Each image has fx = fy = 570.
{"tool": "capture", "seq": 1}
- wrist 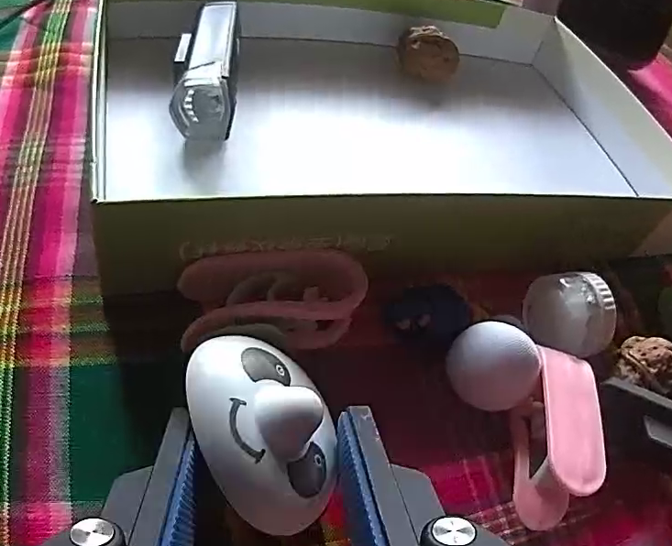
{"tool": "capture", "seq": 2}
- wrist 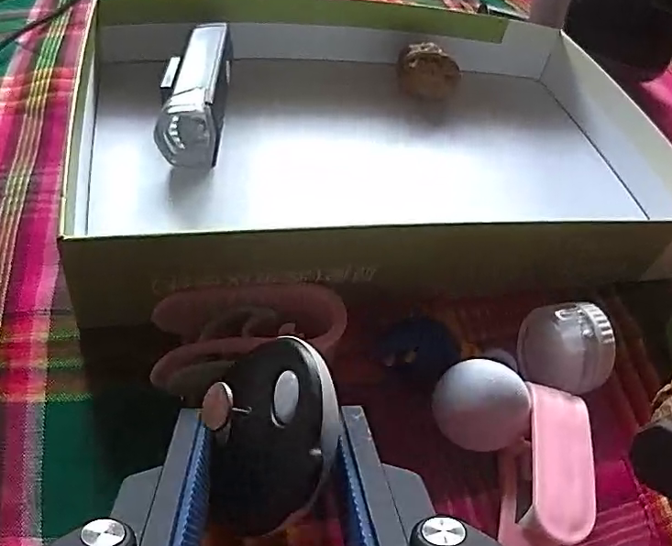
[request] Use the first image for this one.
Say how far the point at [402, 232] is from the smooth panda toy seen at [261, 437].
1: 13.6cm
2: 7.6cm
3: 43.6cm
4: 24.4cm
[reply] 2: 7.6cm
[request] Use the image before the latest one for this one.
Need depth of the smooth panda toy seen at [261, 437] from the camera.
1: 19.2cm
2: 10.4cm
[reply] 2: 10.4cm
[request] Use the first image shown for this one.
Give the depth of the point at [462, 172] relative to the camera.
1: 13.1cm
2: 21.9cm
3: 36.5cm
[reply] 2: 21.9cm
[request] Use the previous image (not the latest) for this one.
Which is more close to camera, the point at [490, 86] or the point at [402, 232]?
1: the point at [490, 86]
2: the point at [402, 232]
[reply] 2: the point at [402, 232]
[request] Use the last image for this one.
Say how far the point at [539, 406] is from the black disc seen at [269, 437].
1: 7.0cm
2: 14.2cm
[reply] 1: 7.0cm
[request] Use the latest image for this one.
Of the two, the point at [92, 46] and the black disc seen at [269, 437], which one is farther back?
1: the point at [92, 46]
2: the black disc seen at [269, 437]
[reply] 1: the point at [92, 46]
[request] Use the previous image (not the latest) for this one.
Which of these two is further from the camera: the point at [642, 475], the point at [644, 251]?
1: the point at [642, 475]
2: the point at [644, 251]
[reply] 2: the point at [644, 251]
